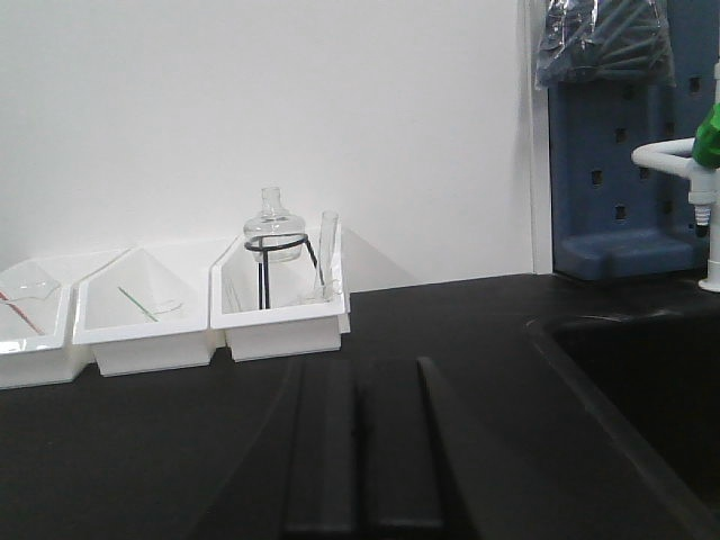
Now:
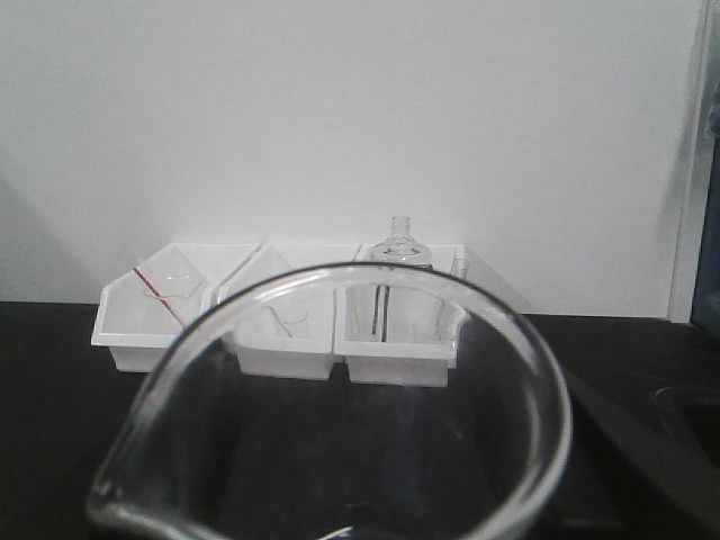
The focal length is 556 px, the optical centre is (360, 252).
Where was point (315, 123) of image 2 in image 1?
[175, 112]
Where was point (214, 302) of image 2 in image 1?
[73, 299]
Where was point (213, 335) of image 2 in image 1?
moved
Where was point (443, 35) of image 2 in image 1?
[293, 17]
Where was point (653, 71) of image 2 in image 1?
[486, 41]
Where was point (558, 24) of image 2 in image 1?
[397, 2]
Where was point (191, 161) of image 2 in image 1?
[42, 164]
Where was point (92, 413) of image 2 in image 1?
out of view
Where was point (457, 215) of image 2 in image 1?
[329, 193]
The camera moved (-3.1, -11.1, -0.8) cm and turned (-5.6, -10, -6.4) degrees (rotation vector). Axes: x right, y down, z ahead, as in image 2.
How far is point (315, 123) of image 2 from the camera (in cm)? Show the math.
Match in image 1: (175, 112)
Lens distortion: small
Without the rotation = (175, 112) rotated by (5.6, 10, 6.4) degrees = (293, 45)
Disparity in y = 45 - 123 = -78 px
Pixels from centre = 45 - 252 = -207 px
Depth = (focal length * move down - pixels from centre * move ahead) / disparity = (556 * (-11.1) - (-207) * (-0.8)) / (-78) = (-6171.6 - 165.6) / (-78) = -6337.2 / (-78) = 81.2 cm
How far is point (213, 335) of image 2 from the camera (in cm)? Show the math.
Match in image 1: it moved, so can't triangulate
Estimated depth ~ 11.7 cm
